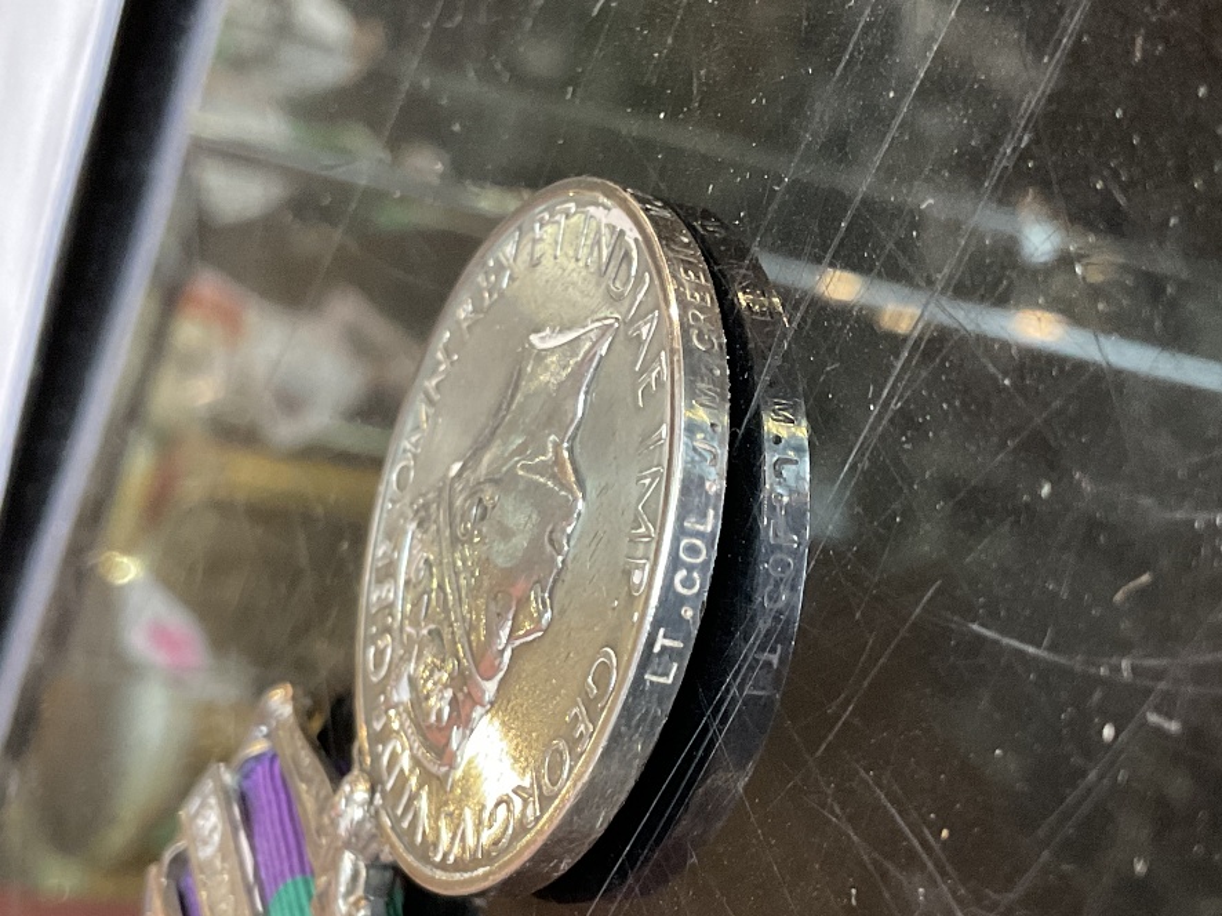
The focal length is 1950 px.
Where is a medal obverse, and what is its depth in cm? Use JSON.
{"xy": [544, 538], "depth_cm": 9.5}
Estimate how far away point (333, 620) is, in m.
0.126
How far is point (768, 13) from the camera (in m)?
0.097
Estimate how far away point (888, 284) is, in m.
0.087
